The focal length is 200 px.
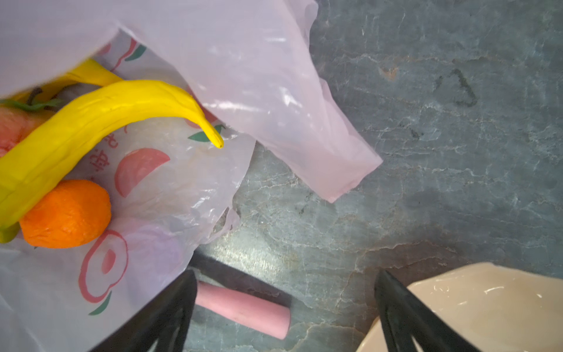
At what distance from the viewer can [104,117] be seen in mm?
167

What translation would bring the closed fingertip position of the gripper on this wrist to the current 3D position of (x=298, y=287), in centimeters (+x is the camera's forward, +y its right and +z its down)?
(12.1, 1.7, 6.8)

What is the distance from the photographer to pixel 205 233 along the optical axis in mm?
196

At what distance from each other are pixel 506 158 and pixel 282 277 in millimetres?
278

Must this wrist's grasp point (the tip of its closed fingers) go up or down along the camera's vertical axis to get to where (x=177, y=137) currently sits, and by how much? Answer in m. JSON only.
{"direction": "up", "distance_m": 0.083}

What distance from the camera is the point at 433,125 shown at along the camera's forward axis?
21.2cm

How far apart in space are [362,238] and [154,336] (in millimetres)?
199

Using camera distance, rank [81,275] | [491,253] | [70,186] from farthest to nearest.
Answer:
[491,253] > [81,275] > [70,186]

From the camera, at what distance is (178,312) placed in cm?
8.3

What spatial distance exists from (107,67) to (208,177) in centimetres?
13.8

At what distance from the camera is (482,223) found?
0.223 meters

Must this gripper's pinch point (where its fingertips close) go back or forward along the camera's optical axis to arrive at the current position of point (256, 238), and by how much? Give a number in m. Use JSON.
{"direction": "forward", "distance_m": 0.116}

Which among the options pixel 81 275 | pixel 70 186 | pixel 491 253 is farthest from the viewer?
pixel 491 253

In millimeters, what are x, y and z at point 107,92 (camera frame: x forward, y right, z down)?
(163, -145, -61)

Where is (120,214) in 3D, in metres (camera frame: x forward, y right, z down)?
(0.202, -0.166, 0.041)

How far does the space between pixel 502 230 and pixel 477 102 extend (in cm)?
14.0

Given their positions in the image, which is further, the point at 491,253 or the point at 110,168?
the point at 491,253

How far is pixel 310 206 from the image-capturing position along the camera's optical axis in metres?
0.212

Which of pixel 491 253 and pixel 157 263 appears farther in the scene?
pixel 491 253

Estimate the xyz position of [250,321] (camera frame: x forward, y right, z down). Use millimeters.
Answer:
(192, -31, 136)

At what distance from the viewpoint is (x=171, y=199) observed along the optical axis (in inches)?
7.98

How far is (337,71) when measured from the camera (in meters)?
0.204

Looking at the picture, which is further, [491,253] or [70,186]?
[491,253]

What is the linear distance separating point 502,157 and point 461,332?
0.186 metres

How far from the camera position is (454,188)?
0.218 m

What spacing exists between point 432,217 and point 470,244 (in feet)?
0.183

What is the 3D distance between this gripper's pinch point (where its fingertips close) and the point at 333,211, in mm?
130
